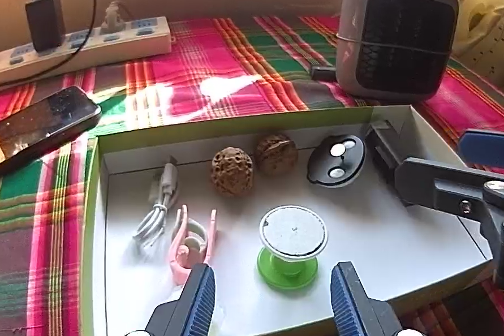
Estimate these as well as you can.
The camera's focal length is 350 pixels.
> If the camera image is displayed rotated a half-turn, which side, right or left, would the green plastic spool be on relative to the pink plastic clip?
left
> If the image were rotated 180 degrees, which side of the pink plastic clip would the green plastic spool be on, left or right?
left
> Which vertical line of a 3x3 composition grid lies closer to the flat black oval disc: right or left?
right
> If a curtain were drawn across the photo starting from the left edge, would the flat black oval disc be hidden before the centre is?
no
